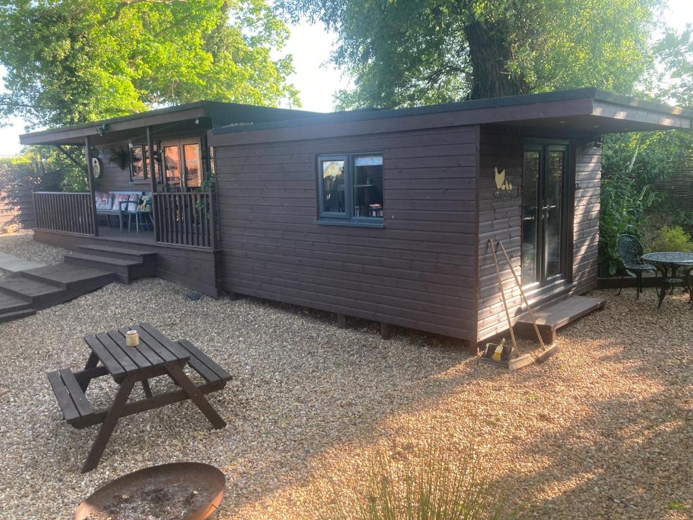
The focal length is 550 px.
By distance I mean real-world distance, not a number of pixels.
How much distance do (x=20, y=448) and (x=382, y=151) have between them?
4.30 meters

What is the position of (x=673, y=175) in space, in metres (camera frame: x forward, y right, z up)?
(12.06, 7.13, 1.85)

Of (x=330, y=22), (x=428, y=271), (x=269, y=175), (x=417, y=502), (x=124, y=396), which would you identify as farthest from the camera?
(x=330, y=22)

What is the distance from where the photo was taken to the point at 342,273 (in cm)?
672

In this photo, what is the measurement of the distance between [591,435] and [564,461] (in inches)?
19.0

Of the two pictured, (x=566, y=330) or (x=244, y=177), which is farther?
(x=244, y=177)

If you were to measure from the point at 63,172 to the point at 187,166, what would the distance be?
8.27m

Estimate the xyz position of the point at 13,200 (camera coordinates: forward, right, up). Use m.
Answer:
(16.86, -10.14, 1.81)

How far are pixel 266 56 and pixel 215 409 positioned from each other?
24.7 metres

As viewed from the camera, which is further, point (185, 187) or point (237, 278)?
point (185, 187)

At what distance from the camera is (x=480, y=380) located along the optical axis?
16.9ft

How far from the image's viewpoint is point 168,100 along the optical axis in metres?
23.1

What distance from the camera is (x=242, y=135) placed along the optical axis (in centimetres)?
764

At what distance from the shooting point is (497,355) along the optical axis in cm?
549

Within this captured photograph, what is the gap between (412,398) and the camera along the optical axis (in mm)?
4793

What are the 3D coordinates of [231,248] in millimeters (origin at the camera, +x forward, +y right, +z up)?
(8164, -1694, 165)

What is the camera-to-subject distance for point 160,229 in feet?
30.6

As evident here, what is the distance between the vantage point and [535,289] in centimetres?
679

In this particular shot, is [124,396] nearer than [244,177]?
Yes

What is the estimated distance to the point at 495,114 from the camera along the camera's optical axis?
5.07 meters

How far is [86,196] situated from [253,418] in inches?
334

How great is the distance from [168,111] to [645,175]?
9.83m

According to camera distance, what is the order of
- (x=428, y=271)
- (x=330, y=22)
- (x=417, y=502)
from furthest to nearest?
(x=330, y=22), (x=428, y=271), (x=417, y=502)
